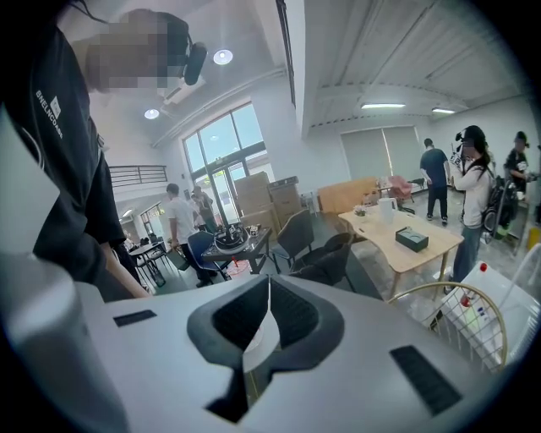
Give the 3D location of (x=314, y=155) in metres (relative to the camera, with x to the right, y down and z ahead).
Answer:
(1.300, -1.738, 3.512)

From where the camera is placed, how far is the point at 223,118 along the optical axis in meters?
4.006

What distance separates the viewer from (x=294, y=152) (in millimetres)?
3628

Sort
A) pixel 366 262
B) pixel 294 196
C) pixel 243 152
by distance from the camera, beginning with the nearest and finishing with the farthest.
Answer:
pixel 366 262, pixel 294 196, pixel 243 152

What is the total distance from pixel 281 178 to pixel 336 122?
2.420m

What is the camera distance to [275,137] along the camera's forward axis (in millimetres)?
3641

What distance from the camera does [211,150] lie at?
438.3 cm

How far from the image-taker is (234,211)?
4.714 m

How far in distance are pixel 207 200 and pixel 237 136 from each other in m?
2.718

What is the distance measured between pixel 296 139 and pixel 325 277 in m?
3.929

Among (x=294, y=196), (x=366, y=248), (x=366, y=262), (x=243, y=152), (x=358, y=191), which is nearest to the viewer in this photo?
(x=366, y=262)

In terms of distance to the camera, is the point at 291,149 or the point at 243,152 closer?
the point at 291,149

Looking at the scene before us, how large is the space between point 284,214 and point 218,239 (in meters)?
1.935

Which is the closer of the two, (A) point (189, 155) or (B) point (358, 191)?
(B) point (358, 191)

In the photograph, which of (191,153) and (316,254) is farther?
(191,153)

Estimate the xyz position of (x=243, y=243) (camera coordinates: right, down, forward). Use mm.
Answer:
(-221, 247, 998)

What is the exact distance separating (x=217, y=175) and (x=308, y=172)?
3.278 meters

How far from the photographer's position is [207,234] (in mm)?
1647

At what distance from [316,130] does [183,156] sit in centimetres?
511.6

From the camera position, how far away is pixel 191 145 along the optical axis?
445.6cm

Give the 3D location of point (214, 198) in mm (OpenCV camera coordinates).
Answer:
(-2224, -587, 4717)

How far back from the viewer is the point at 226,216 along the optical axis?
4.851m

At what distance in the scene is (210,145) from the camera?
4342 mm
